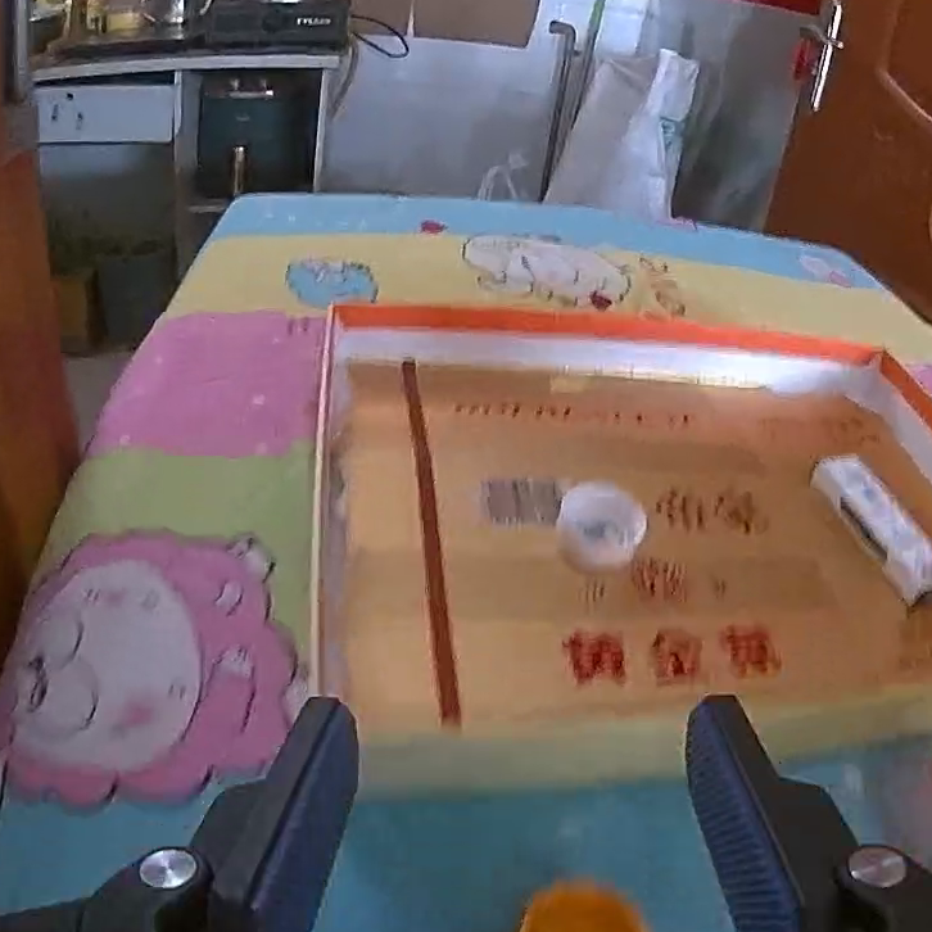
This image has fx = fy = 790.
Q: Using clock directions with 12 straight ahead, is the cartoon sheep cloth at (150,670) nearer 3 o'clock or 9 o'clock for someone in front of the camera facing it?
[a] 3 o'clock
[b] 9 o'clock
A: a
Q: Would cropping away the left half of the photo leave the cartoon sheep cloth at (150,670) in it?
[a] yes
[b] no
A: b
